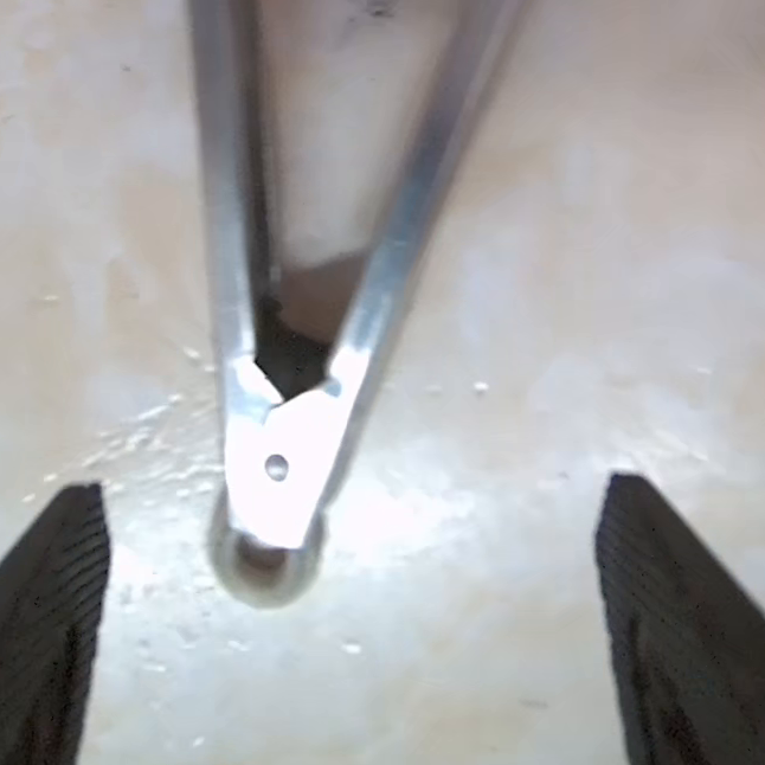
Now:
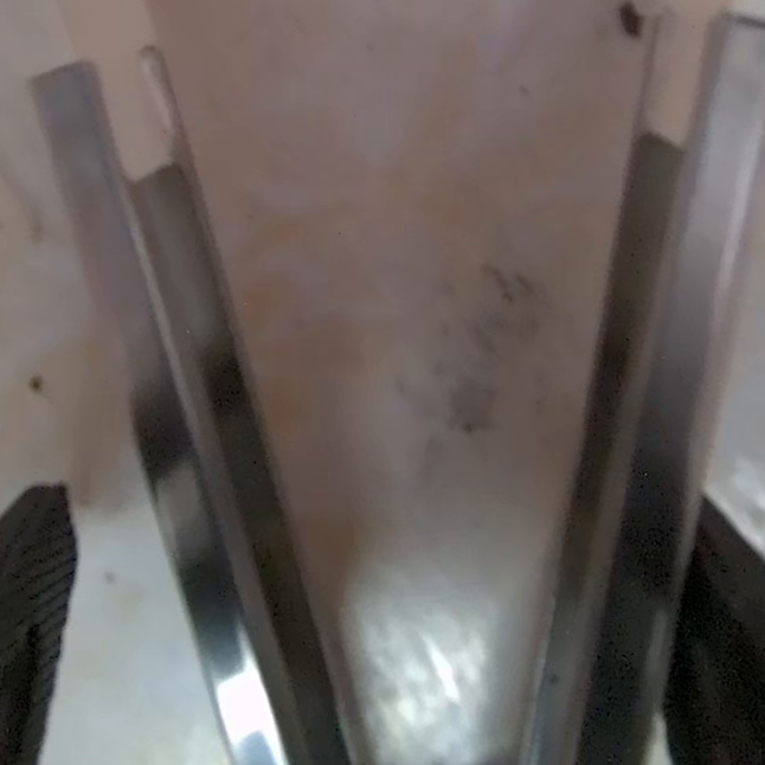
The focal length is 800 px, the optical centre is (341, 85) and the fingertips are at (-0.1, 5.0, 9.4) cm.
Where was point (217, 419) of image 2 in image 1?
out of view
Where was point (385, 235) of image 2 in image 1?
out of view
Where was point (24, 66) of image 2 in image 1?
out of view
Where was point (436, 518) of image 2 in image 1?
[345, 72]
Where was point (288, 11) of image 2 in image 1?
out of view
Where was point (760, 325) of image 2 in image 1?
out of view
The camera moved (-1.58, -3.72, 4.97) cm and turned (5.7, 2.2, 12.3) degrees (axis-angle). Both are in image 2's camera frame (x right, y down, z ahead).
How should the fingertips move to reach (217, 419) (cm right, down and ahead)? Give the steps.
Match in image 1: out of view, so can't triangulate
Depth: about 9.8 cm
Right of the camera: about -1.5 cm
Down from the camera: about 3.8 cm
Offset = (right, down, depth) - fingertips = (-1.5, 3.8, 9.8) - (-0.1, 5.0, 9.4) = (-1.4, -1.2, 0.4) cm
Between the fingers? maybe
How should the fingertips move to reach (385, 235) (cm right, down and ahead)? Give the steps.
Match in image 1: out of view, so can't triangulate
Depth: about 9.7 cm
Right of the camera = (x - centre x) * depth / focal length = (385 - 341) * 9.7 / 800 = 0.5 cm
Down from the camera = (y - centre y) * depth / focal length = (235 - 85) * 9.7 / 800 = 1.8 cm
Offset = (right, down, depth) - fingertips = (0.5, 1.8, 9.7) - (-0.1, 5.0, 9.4) = (0.6, -3.2, 0.3) cm
Between the fingers? no
